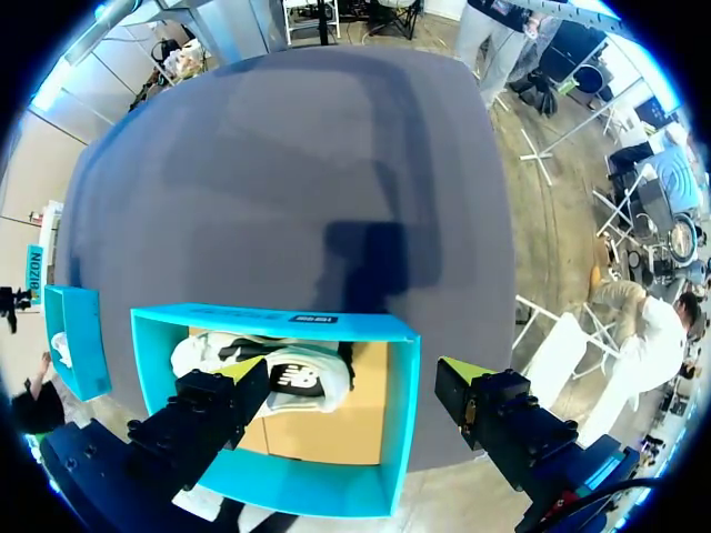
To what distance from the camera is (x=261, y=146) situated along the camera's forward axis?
1.209 ft

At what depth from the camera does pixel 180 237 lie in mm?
358

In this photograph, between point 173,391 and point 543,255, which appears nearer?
point 173,391

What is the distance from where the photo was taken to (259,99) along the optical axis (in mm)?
377

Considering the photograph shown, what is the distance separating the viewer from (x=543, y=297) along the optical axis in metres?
1.132

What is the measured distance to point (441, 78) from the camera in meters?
0.383

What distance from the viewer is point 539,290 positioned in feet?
3.719

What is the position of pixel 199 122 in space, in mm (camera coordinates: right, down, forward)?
(-359, -347, 375)

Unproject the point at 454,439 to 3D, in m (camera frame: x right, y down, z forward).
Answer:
(0.194, 0.321, 0.336)

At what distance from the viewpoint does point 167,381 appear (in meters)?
0.261

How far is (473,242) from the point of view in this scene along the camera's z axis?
35.9 cm

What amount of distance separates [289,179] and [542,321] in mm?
1598

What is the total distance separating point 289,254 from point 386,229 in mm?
156

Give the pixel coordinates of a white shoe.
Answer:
(284,375)

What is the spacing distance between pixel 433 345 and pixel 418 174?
0.285 meters

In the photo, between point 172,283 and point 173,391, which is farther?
point 172,283

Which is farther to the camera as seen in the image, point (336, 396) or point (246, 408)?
point (336, 396)

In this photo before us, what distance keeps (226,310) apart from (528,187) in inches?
67.42
